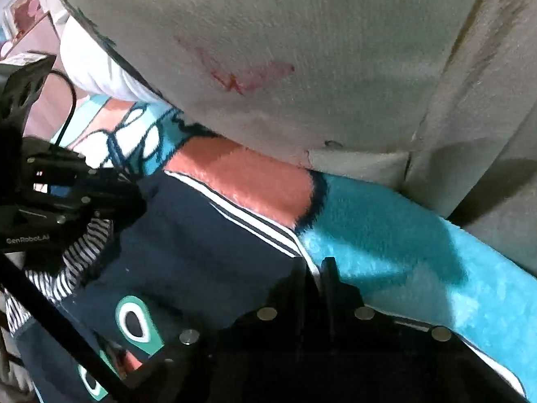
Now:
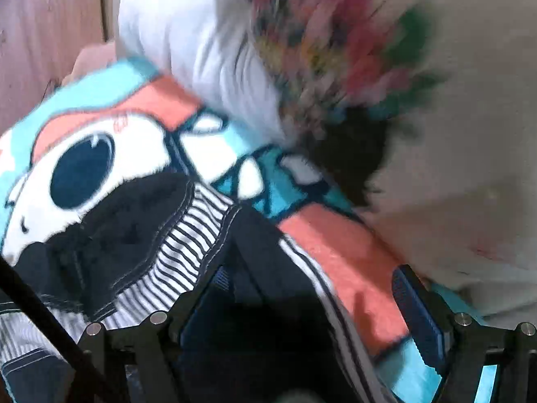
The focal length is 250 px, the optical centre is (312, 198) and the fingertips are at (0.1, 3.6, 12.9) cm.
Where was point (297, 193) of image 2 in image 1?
[183, 135]
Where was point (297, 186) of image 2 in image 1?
[184, 130]
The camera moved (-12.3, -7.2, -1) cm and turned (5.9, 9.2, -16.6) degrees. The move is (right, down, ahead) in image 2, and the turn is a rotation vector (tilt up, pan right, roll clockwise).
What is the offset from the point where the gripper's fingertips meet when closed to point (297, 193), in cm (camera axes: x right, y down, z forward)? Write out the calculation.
Match in image 1: (183, 135)
Lens distortion: too large to triangulate
Depth by eye: about 20.1 cm
Right of the camera = (x - centre x) * depth / focal length = (297 - 312) * 20.1 / 250 = -1.2 cm
Down from the camera = (y - centre y) * depth / focal length = (193 - 198) * 20.1 / 250 = -0.4 cm
From the fingertips = (right, down, depth) - fingertips = (-1.2, -0.4, 20.1) - (0.1, 3.6, 12.9) = (-1.3, -4.0, 7.2) cm
If I closed now, would that point be between the fingertips? no
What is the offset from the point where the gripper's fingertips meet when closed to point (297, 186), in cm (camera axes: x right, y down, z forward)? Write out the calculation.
Match in image 1: (184, 130)
Lens distortion: too large to triangulate
Depth by eye: about 20.6 cm
Right of the camera = (x - centre x) * depth / focal length = (297 - 312) * 20.6 / 250 = -1.2 cm
Down from the camera = (y - centre y) * depth / focal length = (186 - 198) * 20.6 / 250 = -1.0 cm
From the fingertips = (right, down, depth) - fingertips = (-1.2, -1.0, 20.6) - (0.1, 3.6, 12.9) = (-1.3, -4.6, 7.7) cm
If I closed now, would that point be between the fingertips? no
